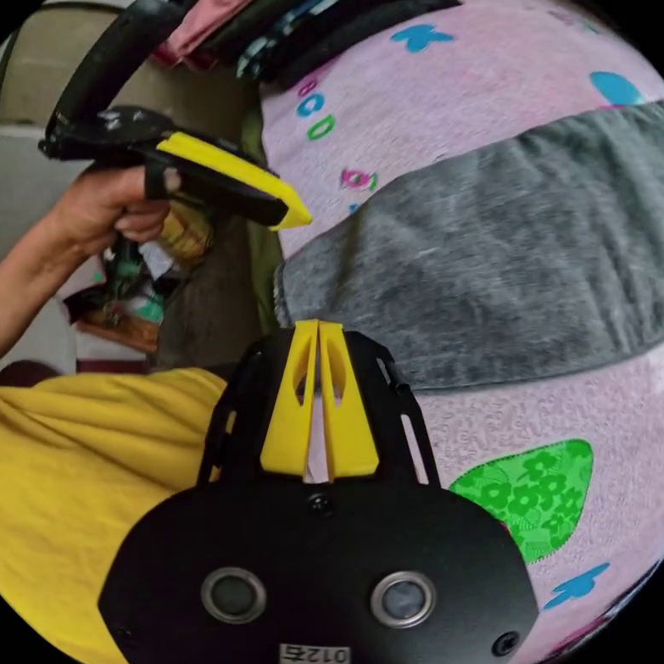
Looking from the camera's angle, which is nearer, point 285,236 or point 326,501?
point 326,501

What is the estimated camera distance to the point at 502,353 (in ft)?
0.405

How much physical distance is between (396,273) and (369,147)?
0.129m

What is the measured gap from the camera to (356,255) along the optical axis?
17.1 cm

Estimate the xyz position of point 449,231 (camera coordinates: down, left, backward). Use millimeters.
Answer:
(-67, -80, -142)

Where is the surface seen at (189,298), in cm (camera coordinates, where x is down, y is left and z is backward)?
(-27.9, 119.8, -176.4)

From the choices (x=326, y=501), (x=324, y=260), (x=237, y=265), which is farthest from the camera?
(x=237, y=265)

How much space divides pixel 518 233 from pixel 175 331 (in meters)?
2.336

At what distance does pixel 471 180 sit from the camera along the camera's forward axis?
0.429ft

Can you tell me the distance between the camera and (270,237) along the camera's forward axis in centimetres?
24.6

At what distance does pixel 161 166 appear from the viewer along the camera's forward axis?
7.8 cm

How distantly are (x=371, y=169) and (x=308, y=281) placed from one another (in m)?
0.115

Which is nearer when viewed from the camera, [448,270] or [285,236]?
[448,270]

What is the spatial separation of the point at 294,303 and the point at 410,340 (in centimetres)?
10.0

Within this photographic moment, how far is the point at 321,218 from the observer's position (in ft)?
0.666

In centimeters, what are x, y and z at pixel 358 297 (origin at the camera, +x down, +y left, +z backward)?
(-2.5, -1.9, -17.1)

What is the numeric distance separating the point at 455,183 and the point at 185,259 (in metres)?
1.986

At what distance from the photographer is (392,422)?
7.2cm

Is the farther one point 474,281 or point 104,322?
point 104,322

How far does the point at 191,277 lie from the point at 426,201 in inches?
82.34

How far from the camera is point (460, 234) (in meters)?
0.138

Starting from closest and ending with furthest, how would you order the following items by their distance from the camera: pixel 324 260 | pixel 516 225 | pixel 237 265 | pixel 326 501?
pixel 326 501 → pixel 516 225 → pixel 324 260 → pixel 237 265

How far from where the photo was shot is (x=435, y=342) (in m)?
0.146
